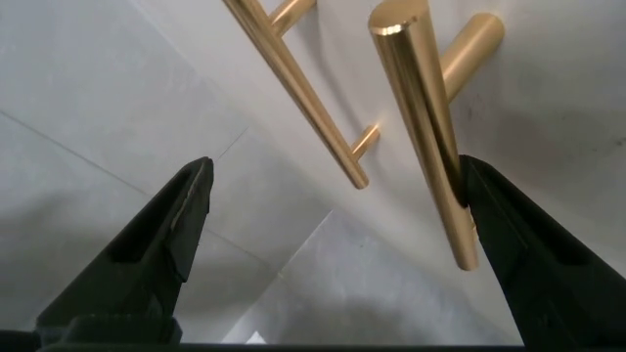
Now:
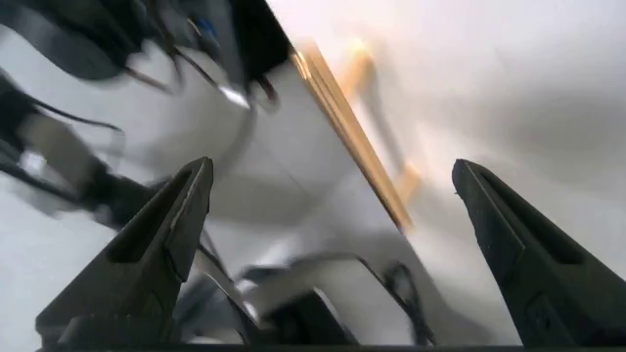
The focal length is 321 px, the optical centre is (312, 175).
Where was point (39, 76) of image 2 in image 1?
out of view
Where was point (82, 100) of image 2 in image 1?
out of view
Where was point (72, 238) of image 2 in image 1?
out of view
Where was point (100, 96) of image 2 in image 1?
out of view
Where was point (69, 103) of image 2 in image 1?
out of view
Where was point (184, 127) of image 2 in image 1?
[92, 234]
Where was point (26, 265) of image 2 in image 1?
out of view
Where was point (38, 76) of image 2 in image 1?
out of view
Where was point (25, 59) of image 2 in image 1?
out of view
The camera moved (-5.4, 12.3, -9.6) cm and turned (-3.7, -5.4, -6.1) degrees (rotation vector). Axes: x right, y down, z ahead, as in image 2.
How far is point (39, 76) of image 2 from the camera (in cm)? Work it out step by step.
Same point in image 1: out of view, so can't triangulate
Depth ≈ 50.1 cm
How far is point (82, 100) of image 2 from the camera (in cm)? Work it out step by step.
Same point in image 1: out of view, so can't triangulate
Depth ≈ 54.3 cm
